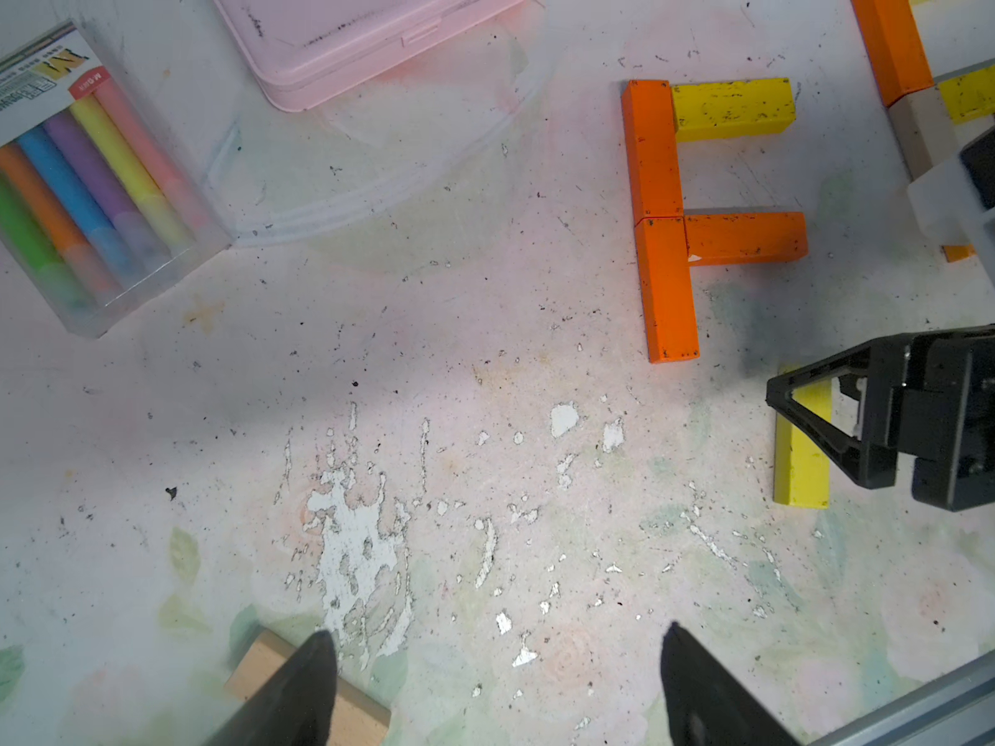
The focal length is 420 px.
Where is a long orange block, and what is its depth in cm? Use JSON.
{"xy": [749, 237], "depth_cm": 28.2}
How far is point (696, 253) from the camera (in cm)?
27.7
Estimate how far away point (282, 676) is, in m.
0.08
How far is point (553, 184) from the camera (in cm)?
28.1
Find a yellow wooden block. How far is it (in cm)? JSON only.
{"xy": [803, 464], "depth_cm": 27.8}
